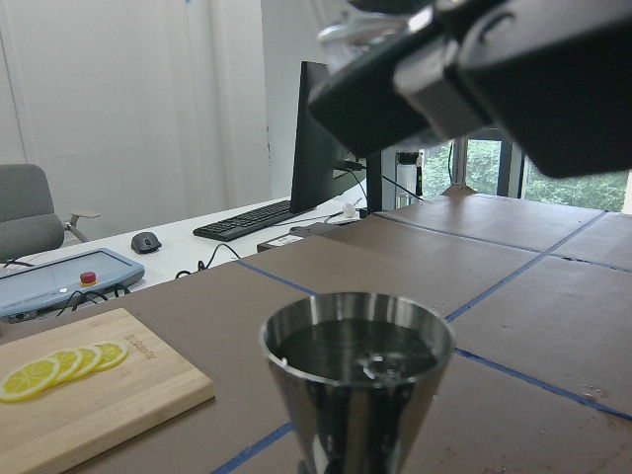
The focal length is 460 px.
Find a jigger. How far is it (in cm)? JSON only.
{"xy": [362, 407], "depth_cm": 17.0}
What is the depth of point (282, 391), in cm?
18.8
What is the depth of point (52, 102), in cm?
226.4
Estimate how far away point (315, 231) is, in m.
1.124
